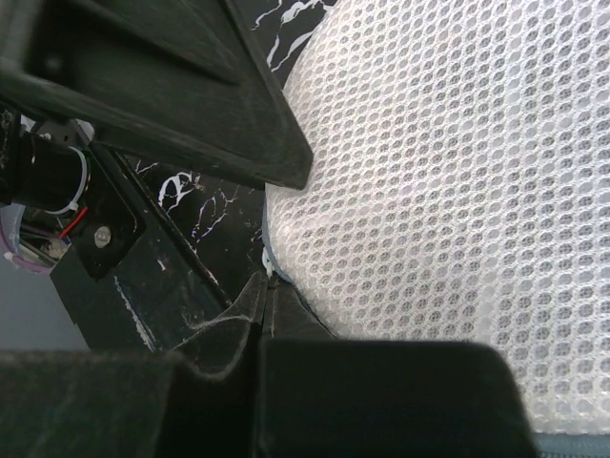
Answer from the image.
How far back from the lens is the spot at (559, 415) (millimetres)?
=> 90
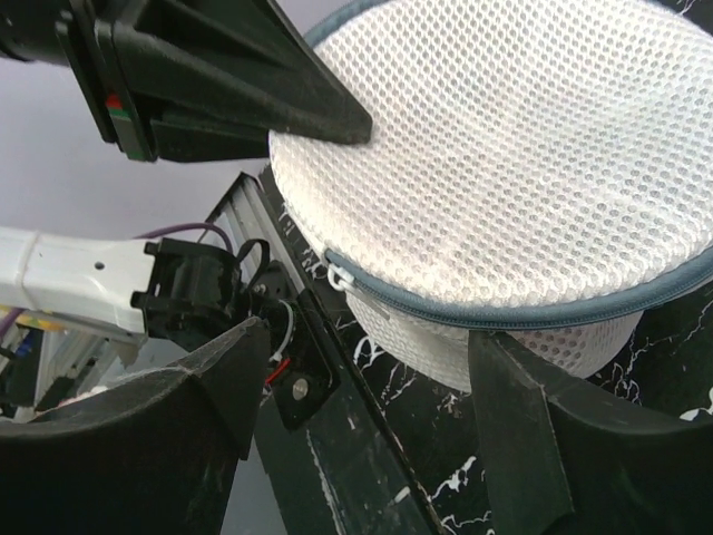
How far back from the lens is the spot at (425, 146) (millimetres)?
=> 165
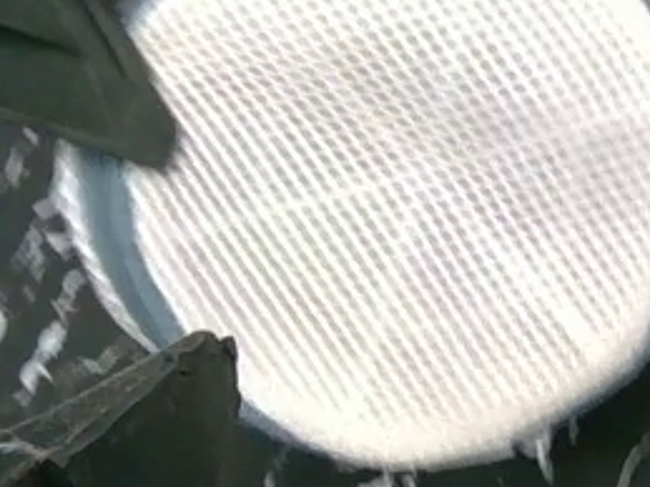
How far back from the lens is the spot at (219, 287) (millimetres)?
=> 292
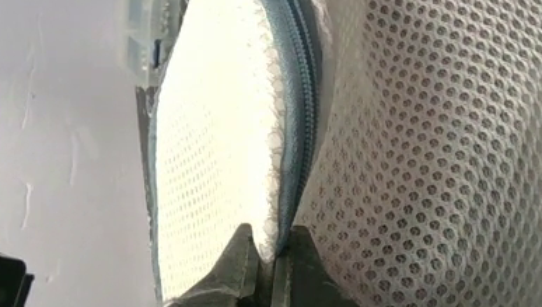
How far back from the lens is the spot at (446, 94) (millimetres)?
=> 149
